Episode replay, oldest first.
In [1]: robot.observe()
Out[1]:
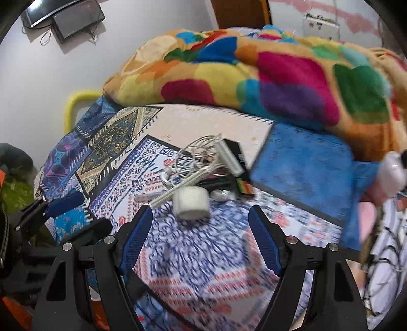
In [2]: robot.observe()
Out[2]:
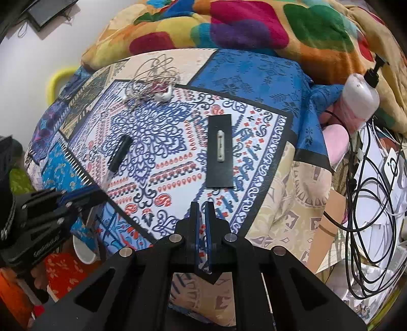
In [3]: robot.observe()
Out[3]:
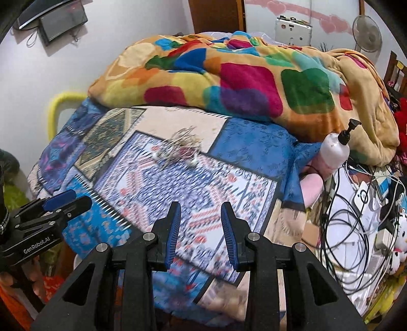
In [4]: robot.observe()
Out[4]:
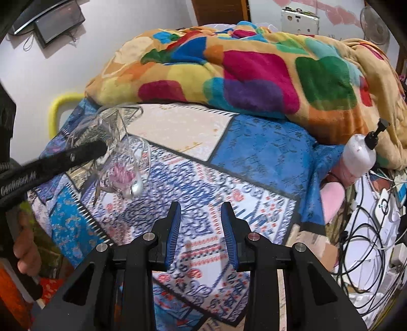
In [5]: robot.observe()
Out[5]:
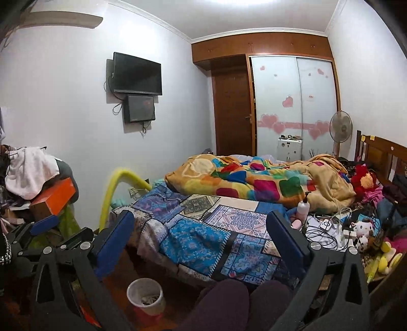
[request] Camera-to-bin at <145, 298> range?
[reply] about 631 millimetres
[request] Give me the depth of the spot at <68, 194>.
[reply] about 596 millimetres
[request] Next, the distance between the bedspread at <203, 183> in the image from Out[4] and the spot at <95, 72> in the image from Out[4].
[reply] about 1441 millimetres
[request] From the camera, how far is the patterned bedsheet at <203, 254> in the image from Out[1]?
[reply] about 143 millimetres
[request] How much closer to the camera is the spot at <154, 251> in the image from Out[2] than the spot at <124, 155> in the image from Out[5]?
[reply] 1388 millimetres
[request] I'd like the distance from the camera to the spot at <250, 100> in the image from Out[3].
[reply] about 319 millimetres
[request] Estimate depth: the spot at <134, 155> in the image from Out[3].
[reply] about 311 millimetres
